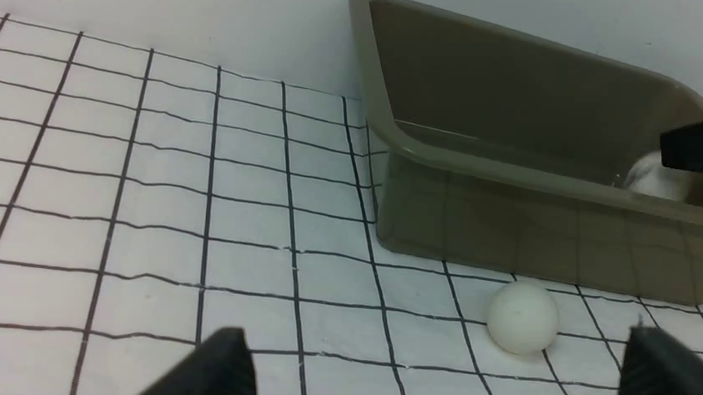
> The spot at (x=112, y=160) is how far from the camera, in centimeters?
approximately 45.8 cm
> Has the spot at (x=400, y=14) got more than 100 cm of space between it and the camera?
no
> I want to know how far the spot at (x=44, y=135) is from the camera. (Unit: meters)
approximately 0.459 m
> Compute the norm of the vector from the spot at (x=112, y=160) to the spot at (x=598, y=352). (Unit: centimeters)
approximately 31.2 cm
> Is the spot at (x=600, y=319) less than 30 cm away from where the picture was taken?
no
